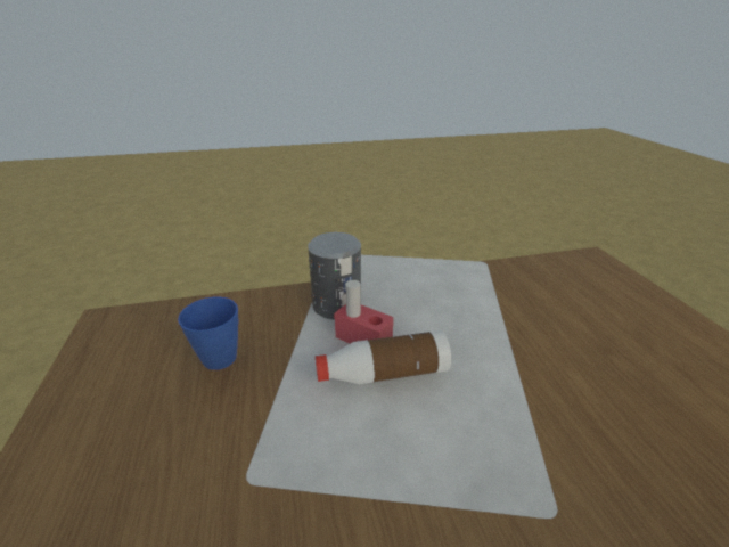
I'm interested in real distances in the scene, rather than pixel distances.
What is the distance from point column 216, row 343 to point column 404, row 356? Approx. 0.220 meters.
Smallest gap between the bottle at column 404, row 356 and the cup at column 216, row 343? Approx. 0.103 meters.
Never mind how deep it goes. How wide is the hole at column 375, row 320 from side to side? Approx. 0.018 meters.
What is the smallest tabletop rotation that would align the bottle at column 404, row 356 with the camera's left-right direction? Approx. 12°.
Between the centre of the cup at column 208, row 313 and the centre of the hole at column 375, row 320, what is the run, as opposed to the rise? Approx. 0.203 meters.
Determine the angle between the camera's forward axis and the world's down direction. Approx. 58°.
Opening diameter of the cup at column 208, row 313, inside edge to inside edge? Approx. 0.064 meters.
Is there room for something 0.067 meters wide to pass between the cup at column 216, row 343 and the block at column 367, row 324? Yep.
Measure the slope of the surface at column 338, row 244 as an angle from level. Approx. 0°.
